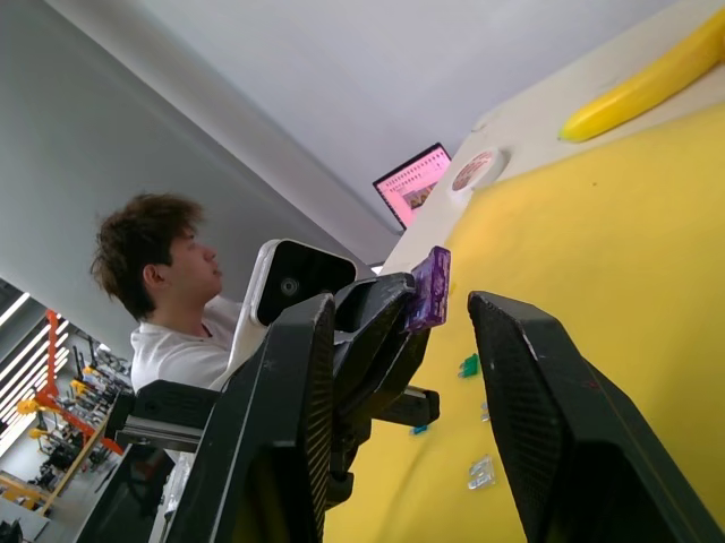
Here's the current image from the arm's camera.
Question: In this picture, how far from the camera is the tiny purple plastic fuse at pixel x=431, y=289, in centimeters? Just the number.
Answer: 10.6

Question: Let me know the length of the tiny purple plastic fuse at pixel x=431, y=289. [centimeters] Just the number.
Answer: 1.9

